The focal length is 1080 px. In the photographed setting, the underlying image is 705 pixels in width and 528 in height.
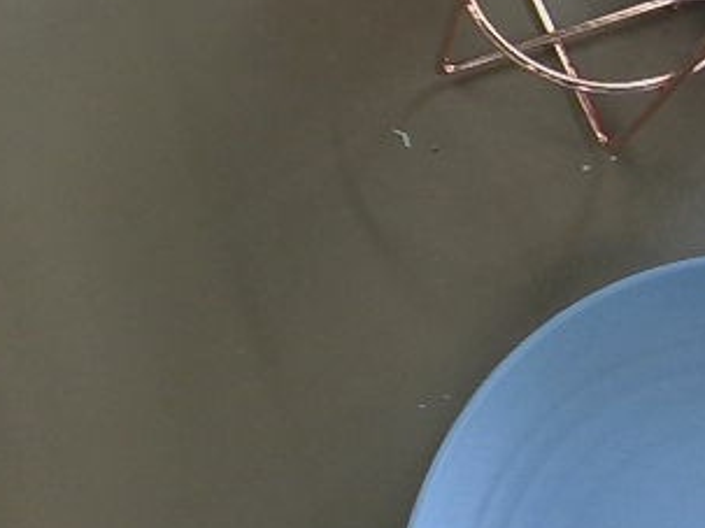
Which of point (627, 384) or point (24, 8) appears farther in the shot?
point (24, 8)

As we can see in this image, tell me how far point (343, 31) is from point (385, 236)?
0.074 meters

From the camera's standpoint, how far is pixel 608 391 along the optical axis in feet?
1.091

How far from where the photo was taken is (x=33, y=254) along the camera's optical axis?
13.43 inches

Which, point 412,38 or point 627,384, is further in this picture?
point 412,38

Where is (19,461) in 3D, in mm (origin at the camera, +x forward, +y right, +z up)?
(327, -99, -59)

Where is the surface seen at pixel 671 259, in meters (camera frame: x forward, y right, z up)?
(0.354, 0.102, 0.002)

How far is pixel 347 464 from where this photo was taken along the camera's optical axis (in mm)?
333

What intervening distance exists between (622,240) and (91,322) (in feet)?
0.561

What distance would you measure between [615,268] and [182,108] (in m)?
0.150

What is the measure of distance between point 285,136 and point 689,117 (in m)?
0.136

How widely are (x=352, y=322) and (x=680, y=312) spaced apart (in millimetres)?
98

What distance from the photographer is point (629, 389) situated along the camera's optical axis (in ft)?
1.097

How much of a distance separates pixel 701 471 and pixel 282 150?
0.530ft

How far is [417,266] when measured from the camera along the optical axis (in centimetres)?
34.8

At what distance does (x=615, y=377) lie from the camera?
0.332 m

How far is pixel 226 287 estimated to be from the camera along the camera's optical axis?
342 mm

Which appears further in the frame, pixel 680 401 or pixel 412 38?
pixel 412 38

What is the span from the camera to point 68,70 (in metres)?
0.356

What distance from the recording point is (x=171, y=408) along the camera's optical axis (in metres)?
0.333

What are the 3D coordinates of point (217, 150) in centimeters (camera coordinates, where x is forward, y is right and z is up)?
(35.3, -4.4, 3.7)
